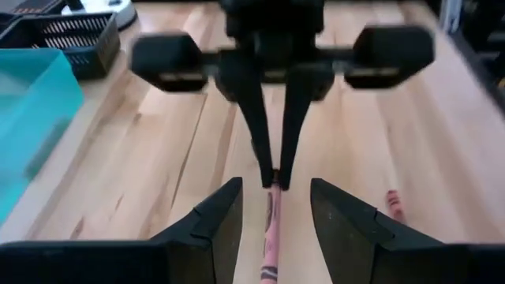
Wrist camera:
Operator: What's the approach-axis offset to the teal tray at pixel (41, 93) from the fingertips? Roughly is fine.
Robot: Along the gripper's pointing direction, the teal tray at pixel (41, 93) lies ahead of the fingertips by 0.18 m.
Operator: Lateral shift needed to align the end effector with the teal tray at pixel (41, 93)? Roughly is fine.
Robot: Lining my fingers up with the teal tray at pixel (41, 93) takes a sideways move of 0.25 m left.
